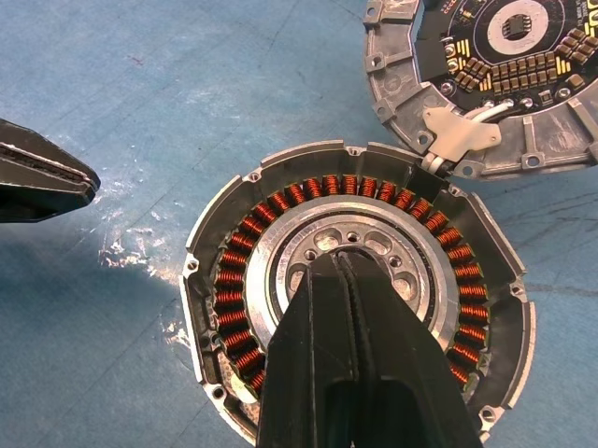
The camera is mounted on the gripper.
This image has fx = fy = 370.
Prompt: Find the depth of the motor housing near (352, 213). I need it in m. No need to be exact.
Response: Approx. 0.12 m

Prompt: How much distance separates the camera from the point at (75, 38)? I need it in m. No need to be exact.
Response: Approx. 0.20 m

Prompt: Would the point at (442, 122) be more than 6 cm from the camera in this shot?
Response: Yes

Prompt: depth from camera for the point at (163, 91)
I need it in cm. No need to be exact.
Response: Approx. 18 cm

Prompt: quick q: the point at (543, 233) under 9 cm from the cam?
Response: No

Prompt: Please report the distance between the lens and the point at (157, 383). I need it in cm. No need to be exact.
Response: Approx. 12 cm

